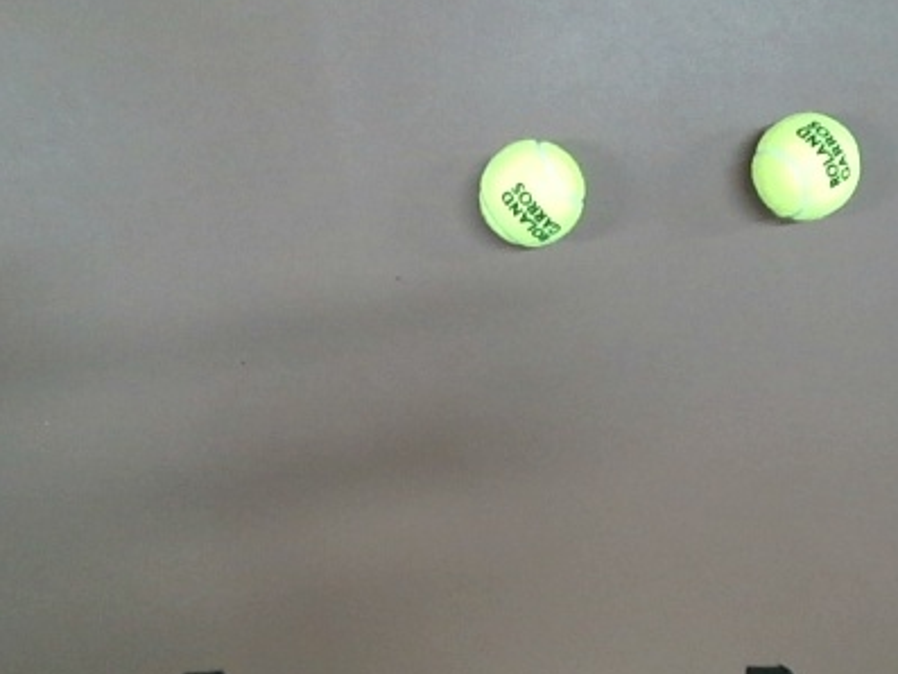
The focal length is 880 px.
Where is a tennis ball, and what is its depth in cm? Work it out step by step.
Pixel: (532, 186)
Edge pixels: (480, 193), (584, 193)
Span in the image = 584 - 480 = 104 px
Real span: about 6.6 cm
Depth = focal length * real span / span in the image = 880 * 6.6 / 104 = 55.8 cm
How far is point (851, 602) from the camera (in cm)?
68.7
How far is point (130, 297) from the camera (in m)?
0.617
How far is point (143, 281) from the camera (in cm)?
61.4
